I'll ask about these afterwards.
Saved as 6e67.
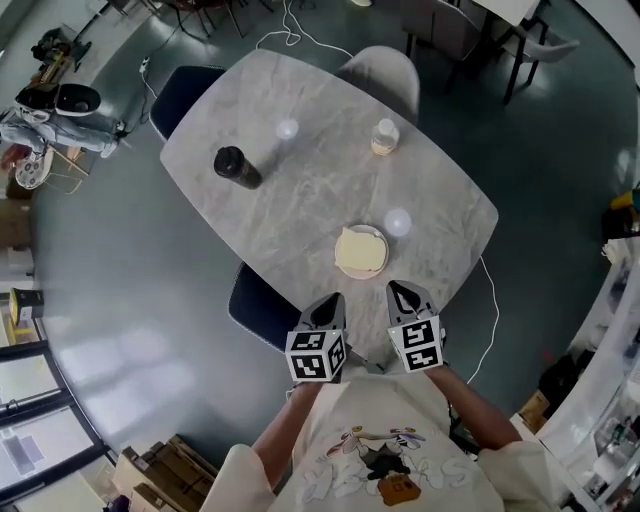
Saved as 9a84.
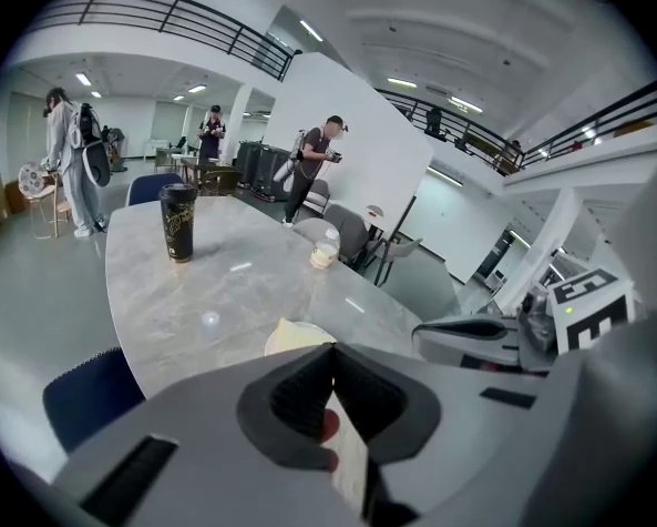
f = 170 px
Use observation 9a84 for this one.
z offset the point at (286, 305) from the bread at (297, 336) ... 2in.
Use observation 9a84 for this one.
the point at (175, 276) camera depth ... 12in.
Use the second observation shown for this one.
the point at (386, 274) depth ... 87in.
